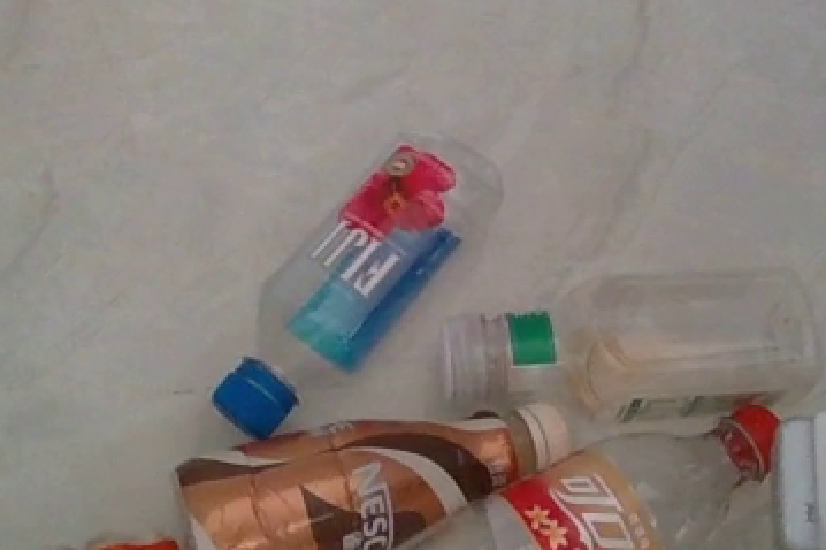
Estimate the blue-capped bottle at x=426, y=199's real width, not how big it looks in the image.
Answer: Roughly 5.5 centimeters.
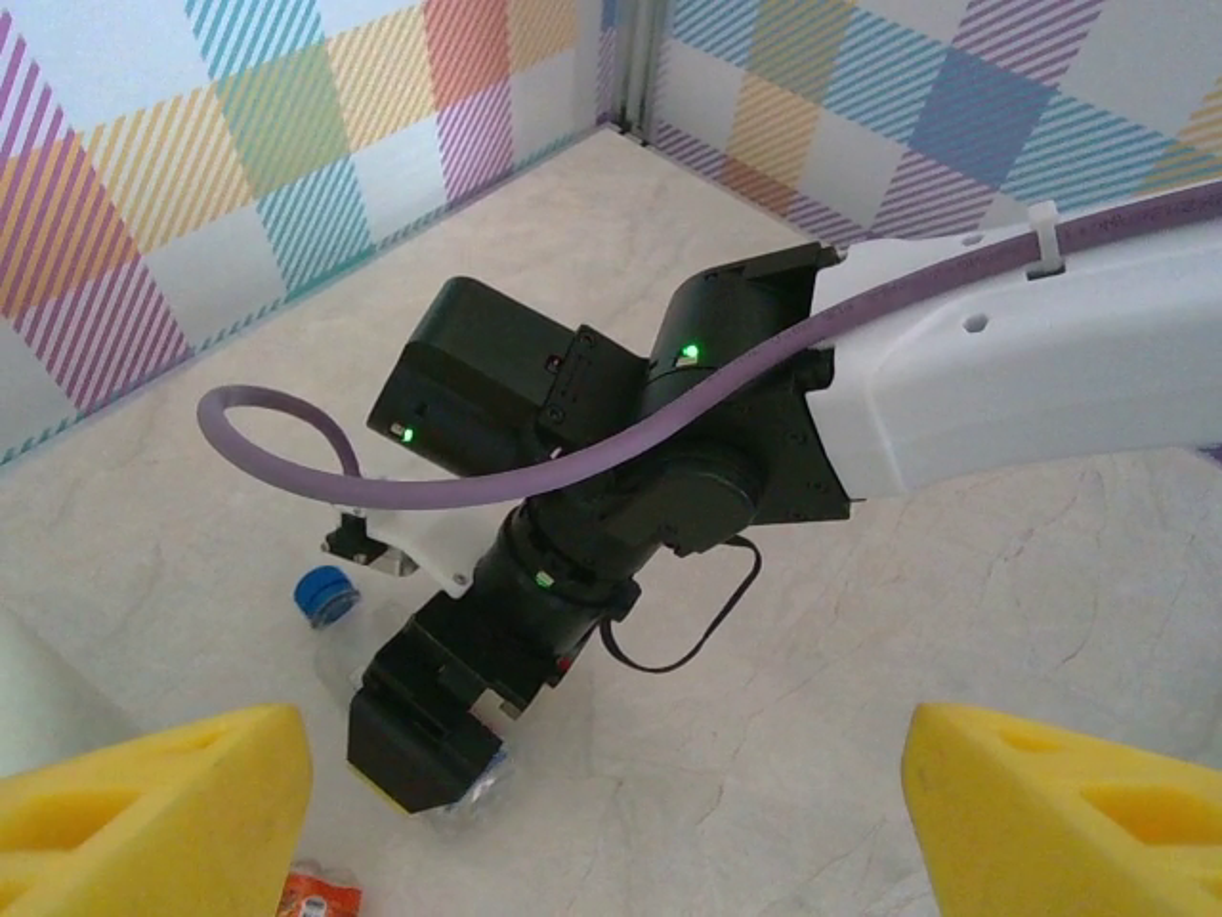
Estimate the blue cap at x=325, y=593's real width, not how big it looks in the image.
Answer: Roughly 3.2 centimeters.
